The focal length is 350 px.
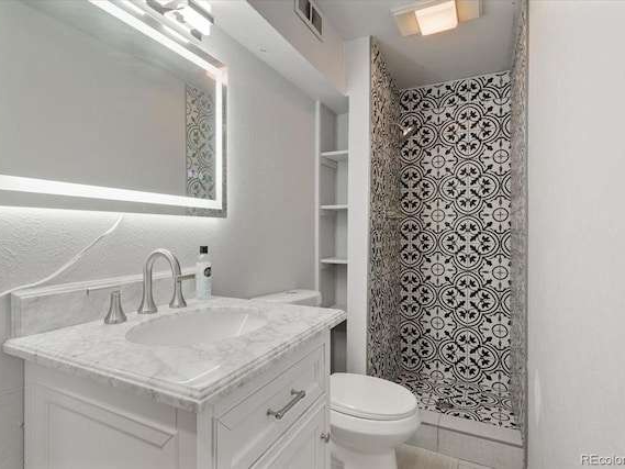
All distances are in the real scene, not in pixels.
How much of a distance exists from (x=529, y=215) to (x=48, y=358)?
165 cm

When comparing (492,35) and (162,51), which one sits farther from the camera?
(492,35)

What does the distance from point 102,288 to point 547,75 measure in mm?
1466

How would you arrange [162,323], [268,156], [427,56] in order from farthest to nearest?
[427,56], [268,156], [162,323]

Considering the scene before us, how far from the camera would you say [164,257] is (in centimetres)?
114

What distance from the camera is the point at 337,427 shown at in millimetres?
1497

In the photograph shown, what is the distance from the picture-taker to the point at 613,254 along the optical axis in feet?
1.88

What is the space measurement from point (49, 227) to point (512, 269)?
97.8 inches

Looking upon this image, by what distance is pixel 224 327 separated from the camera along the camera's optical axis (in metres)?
1.18

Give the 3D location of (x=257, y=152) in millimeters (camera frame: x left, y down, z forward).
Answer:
(278, -413, 1750)

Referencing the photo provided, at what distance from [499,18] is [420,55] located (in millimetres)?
492

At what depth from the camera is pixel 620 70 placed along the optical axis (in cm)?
56

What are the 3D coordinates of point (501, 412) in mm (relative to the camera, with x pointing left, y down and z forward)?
(-1160, 1096, 2199)

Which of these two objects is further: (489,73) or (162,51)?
(489,73)

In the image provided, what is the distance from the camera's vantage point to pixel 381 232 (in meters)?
2.35

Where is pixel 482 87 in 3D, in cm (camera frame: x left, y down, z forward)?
(-124, -108, 260)

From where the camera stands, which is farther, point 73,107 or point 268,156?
point 268,156

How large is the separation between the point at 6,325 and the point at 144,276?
334 millimetres

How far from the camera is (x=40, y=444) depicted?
0.81 m

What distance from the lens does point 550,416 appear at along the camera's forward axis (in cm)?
104

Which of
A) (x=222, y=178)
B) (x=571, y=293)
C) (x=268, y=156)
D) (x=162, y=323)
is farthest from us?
(x=268, y=156)

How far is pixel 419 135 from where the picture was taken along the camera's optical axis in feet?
9.15

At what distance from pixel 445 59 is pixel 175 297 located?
226 centimetres
